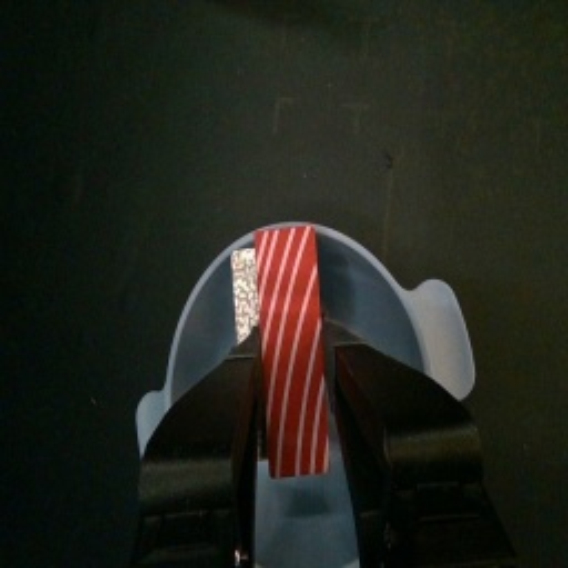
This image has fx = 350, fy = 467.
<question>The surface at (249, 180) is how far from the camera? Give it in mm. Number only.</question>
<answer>202</answer>
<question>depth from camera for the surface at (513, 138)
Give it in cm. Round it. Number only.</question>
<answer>18</answer>
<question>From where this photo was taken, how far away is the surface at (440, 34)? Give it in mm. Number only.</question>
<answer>186</answer>
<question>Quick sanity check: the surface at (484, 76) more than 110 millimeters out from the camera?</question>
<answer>yes</answer>
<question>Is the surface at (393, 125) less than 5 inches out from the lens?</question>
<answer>no</answer>
